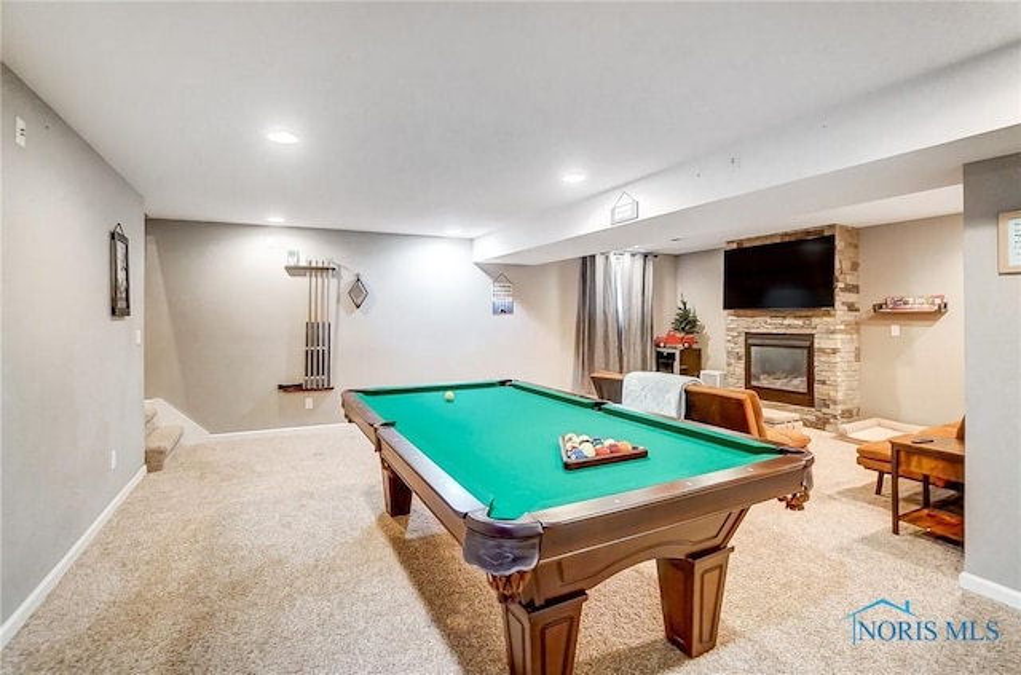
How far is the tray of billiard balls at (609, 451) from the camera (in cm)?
192.6
